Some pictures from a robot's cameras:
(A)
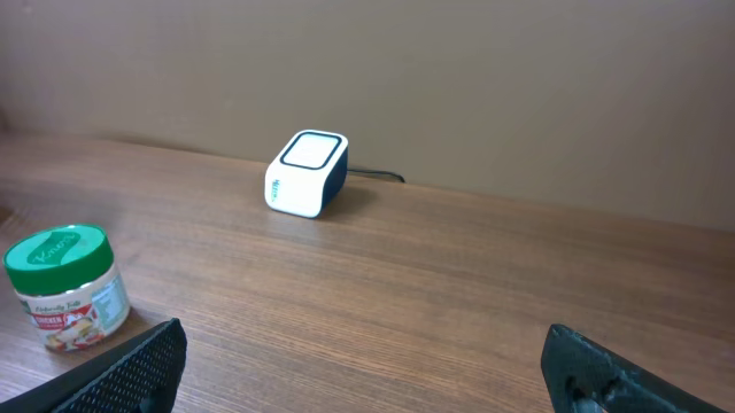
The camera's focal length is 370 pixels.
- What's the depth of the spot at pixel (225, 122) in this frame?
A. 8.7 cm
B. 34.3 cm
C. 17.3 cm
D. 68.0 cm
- D.
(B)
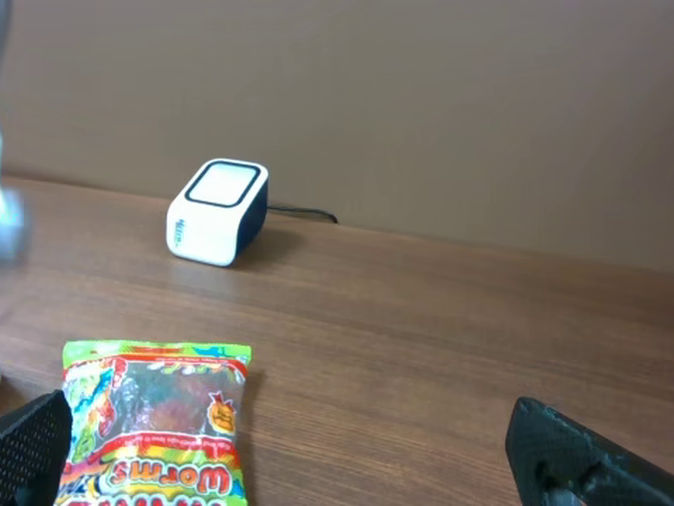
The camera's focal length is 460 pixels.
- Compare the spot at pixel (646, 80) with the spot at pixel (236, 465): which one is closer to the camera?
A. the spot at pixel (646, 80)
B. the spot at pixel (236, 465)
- B.
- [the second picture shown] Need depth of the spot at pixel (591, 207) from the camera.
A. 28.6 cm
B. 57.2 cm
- B.
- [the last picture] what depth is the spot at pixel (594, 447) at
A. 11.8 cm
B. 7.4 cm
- B.
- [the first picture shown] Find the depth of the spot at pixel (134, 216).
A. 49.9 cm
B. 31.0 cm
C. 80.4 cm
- A.
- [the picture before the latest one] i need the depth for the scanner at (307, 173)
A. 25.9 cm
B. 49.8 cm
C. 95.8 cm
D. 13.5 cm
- B.
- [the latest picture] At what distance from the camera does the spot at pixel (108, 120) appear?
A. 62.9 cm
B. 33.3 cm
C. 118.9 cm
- A.
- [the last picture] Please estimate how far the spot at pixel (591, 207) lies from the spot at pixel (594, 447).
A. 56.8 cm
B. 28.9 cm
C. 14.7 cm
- A.
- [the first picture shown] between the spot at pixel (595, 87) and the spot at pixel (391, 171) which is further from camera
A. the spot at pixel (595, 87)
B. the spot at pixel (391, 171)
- B.
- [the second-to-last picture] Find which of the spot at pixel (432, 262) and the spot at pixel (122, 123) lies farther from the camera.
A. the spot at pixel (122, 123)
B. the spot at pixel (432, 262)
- A.
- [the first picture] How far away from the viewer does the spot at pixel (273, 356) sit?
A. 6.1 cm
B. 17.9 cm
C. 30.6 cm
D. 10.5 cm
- C.
